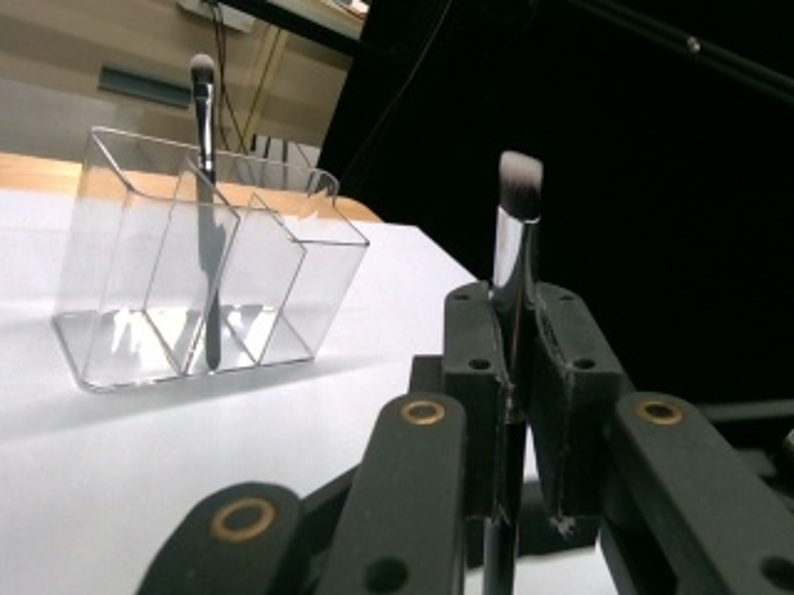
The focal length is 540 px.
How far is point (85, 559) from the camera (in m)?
0.183
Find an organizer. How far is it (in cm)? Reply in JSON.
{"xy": [212, 266], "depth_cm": 24.0}
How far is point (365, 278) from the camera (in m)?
0.462
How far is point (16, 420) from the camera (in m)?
0.212
